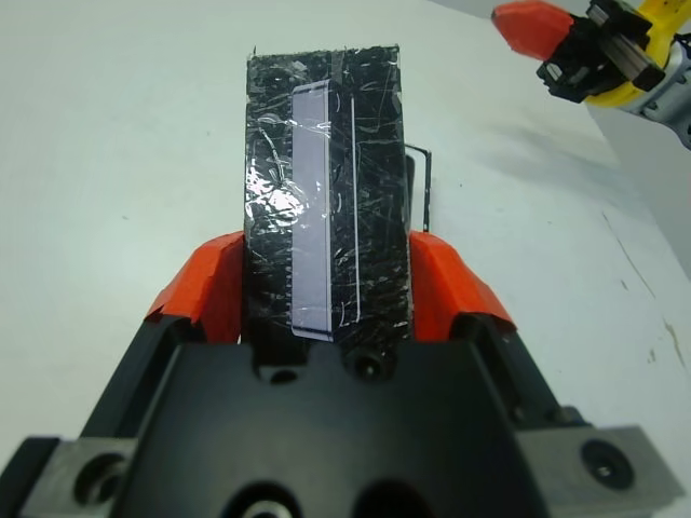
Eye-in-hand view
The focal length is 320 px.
Find the distance between the spot at [43, 273] and the camera. Give it in millimetres.

137 millimeters.

What's the depth of the spot at [437, 206] in this frame in millimetres?

238 millimeters.

What's the depth to the spot at [620, 339] in millimetres?

194 millimeters.

nearer the camera? the spot at [501, 349] or the spot at [403, 255]

The spot at [501, 349].

Tell me how far into the scene the spot at [444, 70] sits, measured from the camera. Give it in millimetres.

442 millimeters.

Estimate, in the real 3D scene, the distance from the spot at [501, 349] to the spot at [437, 206]. Give it in millimetres.

183 millimeters.

Would the spot at [220, 135] be more than 100 millimeters from the camera in this shot? Return a boolean.

True

